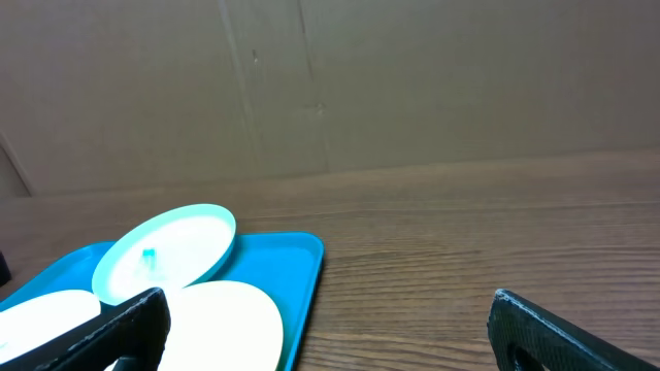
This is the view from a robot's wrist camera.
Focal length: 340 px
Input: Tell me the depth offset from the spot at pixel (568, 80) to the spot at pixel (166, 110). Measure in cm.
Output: Around 17.3 centimetres deeper.
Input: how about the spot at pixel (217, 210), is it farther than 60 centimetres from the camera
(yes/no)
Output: No.
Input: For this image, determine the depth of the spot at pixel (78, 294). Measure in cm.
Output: 40.6 centimetres from the camera.
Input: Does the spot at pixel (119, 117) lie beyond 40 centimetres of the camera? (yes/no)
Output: Yes.
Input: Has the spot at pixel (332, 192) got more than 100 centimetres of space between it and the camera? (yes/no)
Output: No.
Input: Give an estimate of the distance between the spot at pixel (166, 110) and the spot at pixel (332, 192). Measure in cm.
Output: I get 38.8 centimetres.
